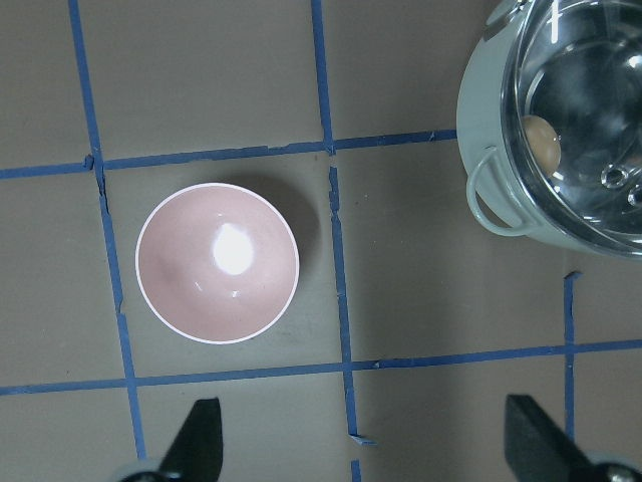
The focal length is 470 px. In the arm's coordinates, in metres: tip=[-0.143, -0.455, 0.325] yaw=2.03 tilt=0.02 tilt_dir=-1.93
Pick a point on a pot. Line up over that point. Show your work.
Pot: pixel (549, 105)
Spot straight below the gripper: (341, 265)
Offset right in the picture ~ 0.195 m
Offset up in the picture ~ 0.151 m
Picture right, in the arm's axes = (cos(yaw), sin(yaw)) = (cos(2.03), sin(2.03)) = (-0.443, 0.896)
Picture up, in the arm's axes = (-sin(yaw), cos(yaw)) = (-0.896, -0.443)
Move = offset right * picture right + offset up * picture up = 0.195 * (-0.443, 0.896) + 0.151 * (-0.896, -0.443) = (-0.222, 0.108) m
Target = tip + move = (-0.143, -0.455) + (-0.222, 0.108) = (-0.365, -0.347) m
Distance to move = sqrt((-0.222)**2 + 0.108**2) = 0.247 m
Lined up before moving (within 0.02 m)? 0.247 >= 0.02, so no
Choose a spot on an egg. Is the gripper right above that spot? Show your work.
Egg: pixel (543, 138)
Spot straight below the gripper: (341, 265)
Offset right in the picture ~ 0.169 m
Offset up in the picture ~ 0.117 m
Picture right, in the arm's axes = (cos(yaw), sin(yaw)) = (cos(2.03), sin(2.03)) = (-0.443, 0.896)
Picture up, in the arm's axes = (-sin(yaw), cos(yaw)) = (-0.896, -0.443)
Move = offset right * picture right + offset up * picture up = 0.169 * (-0.443, 0.896) + 0.117 * (-0.896, -0.443) = (-0.180, 0.100) m
Target = tip + move = (-0.143, -0.455) + (-0.180, 0.100) = (-0.323, -0.355) m
Distance to move = sqrt((-0.180)**2 + 0.100**2) = 0.206 m
Lined up (within 0.02 m)? 0.206 >= 0.02, so no
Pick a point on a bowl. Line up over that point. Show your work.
Bowl: pixel (217, 253)
Spot straight below the gripper: (341, 265)
Offset right in the picture ~ -0.129 m
Offset up in the picture ~ 0.016 m
Picture right, in the arm's axes = (cos(yaw), sin(yaw)) = (cos(2.03), sin(2.03)) = (-0.443, 0.896)
Picture up, in the arm's axes = (-sin(yaw), cos(yaw)) = (-0.896, -0.443)
Move = offset right * picture right + offset up * picture up = -0.129 * (-0.443, 0.896) + 0.016 * (-0.896, -0.443) = (0.043, -0.123) m
Target = tip + move = (-0.143, -0.455) + (0.043, -0.123) = (-0.100, -0.578) m
Distance to move = sqrt(0.043**2 + (-0.123)**2) = 0.130 m
Lined up before moving (within 0.02 m)? 0.130 >= 0.02, so no
